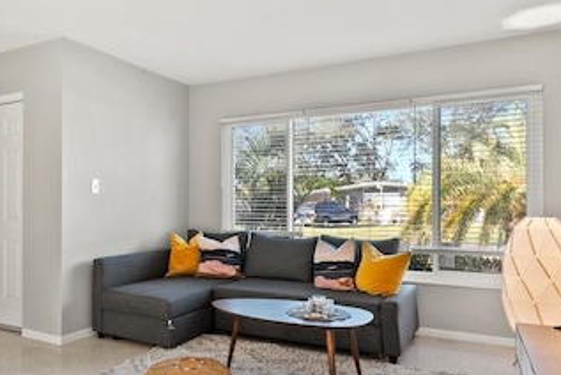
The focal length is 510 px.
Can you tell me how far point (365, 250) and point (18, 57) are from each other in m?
3.36

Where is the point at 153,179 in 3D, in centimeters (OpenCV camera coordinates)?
(-132, -8, 509)

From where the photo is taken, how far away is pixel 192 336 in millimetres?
4087

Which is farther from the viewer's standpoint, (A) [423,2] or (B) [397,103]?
(B) [397,103]

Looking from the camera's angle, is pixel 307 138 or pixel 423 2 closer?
pixel 423 2

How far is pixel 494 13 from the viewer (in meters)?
3.93

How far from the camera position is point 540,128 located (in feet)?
14.5

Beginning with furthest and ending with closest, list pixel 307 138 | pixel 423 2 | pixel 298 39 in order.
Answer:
pixel 307 138 > pixel 298 39 > pixel 423 2

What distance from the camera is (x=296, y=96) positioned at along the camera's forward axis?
528 cm

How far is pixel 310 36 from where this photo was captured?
4.25m

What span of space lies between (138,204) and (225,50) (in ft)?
5.48

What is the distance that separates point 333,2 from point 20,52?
2.66m

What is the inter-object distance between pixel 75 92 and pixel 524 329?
11.7 ft

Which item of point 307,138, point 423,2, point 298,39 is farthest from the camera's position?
point 307,138

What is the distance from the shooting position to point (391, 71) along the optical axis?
489 cm

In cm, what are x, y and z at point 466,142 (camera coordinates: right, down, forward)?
(153, -37, 463)

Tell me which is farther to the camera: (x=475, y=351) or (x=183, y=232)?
(x=183, y=232)

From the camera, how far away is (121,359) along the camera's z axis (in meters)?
3.53

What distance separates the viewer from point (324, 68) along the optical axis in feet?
17.0

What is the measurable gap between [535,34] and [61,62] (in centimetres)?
379

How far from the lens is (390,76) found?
490cm

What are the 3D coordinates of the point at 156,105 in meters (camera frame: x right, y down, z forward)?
(-1.30, -0.85, 5.19)

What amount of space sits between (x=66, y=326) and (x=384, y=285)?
99.6 inches
